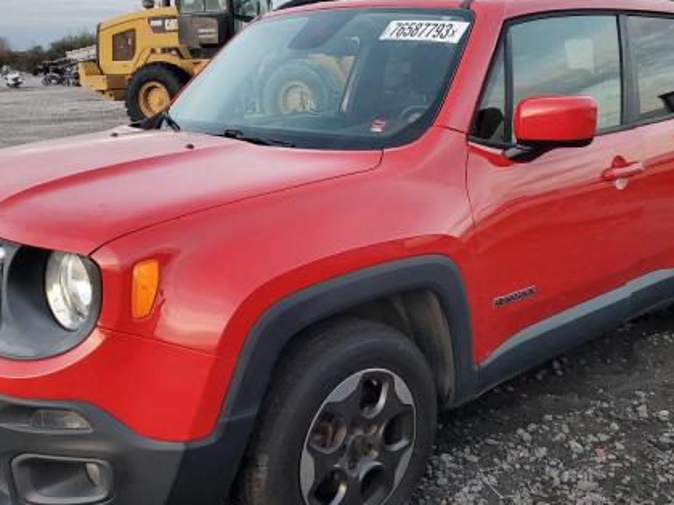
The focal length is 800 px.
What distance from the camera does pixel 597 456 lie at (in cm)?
321

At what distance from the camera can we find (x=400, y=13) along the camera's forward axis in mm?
3249

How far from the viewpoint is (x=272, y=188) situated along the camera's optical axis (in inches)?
91.9

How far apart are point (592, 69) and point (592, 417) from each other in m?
1.52

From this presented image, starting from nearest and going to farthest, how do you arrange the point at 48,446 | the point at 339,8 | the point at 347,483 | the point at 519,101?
the point at 48,446 < the point at 347,483 < the point at 519,101 < the point at 339,8

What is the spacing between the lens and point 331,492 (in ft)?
8.37

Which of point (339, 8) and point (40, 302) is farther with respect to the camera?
point (339, 8)

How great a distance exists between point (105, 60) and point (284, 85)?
52.5 ft

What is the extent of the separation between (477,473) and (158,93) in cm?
1493

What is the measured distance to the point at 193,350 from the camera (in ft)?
6.79

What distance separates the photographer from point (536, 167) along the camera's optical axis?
293cm

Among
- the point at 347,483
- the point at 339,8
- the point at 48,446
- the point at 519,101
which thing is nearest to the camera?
the point at 48,446

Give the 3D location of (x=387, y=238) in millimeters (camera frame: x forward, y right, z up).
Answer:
(2435, 154, 44)

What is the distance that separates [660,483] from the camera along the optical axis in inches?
119

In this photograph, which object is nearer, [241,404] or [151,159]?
[241,404]

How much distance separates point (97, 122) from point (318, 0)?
16023mm

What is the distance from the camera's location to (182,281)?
2.07 meters

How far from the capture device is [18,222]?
2.19 m

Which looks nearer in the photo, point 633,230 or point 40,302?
point 40,302

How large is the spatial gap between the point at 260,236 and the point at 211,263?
166 mm

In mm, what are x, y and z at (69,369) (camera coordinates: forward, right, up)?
(2036, -664, -291)

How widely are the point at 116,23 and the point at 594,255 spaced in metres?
16.6

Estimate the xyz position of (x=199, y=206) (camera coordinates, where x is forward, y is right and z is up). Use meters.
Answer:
(2.20, -0.37, 0.13)
